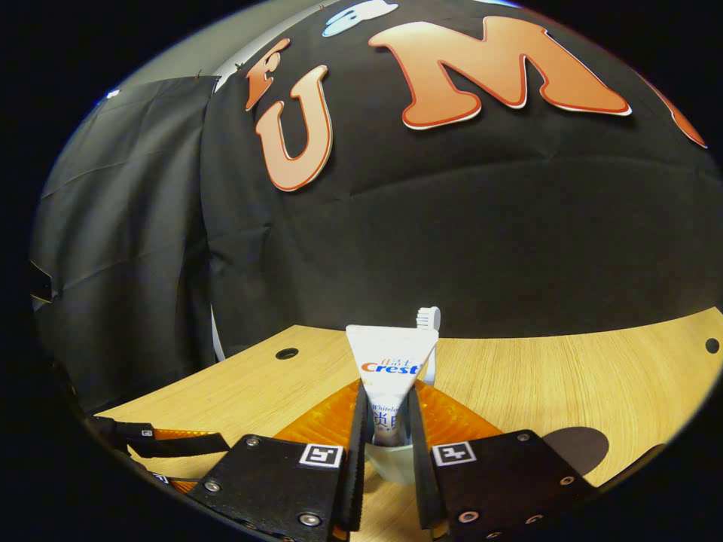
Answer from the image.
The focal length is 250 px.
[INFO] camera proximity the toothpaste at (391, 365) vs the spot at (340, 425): The spot at (340, 425).
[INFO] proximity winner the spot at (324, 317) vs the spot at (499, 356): The spot at (499, 356).
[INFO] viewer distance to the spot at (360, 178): 366mm.
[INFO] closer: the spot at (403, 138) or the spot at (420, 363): The spot at (420, 363).
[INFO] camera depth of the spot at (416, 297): 385mm.
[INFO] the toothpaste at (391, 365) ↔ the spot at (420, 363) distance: 17mm.
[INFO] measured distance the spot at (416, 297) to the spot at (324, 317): 244mm.
